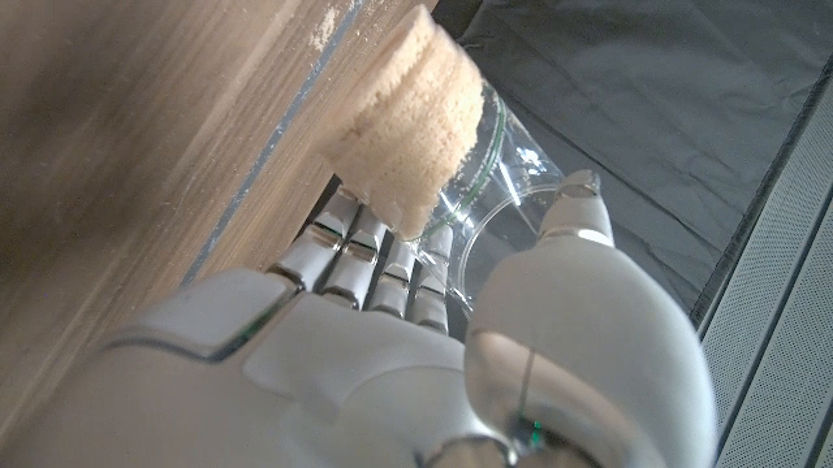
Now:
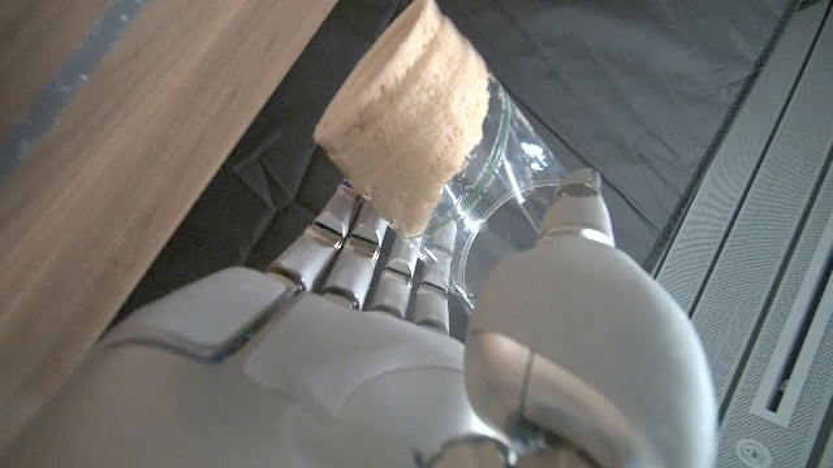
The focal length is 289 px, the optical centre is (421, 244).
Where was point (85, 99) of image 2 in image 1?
[241, 202]
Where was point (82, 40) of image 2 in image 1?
[247, 167]
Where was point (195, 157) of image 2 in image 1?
[289, 218]
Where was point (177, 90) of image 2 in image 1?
[288, 177]
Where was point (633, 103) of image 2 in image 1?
[681, 126]
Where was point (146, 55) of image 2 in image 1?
[276, 162]
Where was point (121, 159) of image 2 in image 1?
[250, 234]
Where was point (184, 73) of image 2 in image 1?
[293, 164]
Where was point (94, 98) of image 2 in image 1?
[245, 200]
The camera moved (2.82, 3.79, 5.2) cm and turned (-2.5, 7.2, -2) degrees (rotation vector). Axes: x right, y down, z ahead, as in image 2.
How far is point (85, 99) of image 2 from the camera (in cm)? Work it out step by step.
In image 1: (241, 202)
Lens distortion: small, but non-square pixels can throw off triangulation
Depth ≈ 20.1 cm
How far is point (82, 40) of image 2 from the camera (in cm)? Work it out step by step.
In image 1: (247, 167)
Lens distortion: small, but non-square pixels can throw off triangulation
Depth ≈ 18.0 cm
